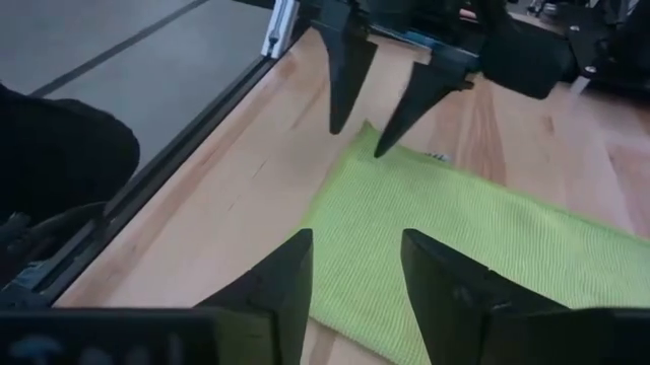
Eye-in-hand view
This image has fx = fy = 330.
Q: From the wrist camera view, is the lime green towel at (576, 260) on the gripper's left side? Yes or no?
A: no
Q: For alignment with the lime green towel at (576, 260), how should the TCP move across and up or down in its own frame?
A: right: 15.3 cm, down: 6.7 cm
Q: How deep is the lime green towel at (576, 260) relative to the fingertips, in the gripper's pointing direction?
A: about 8.9 cm
